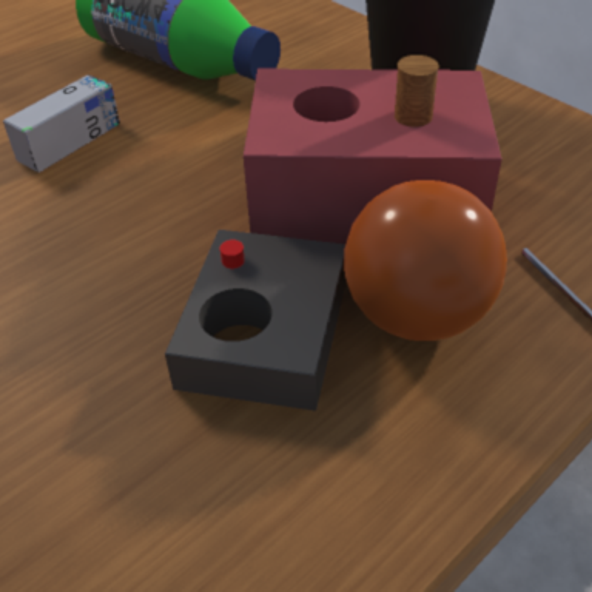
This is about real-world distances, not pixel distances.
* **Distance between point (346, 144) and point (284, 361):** 10.4 cm
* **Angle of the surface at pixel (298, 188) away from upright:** 0 degrees
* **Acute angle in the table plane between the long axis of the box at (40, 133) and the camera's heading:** 39 degrees
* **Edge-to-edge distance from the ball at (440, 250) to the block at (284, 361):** 0.3 cm
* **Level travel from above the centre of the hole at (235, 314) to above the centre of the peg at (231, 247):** 3.2 cm
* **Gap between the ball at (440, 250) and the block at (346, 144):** 0.6 cm
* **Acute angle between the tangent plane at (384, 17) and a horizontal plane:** 83 degrees
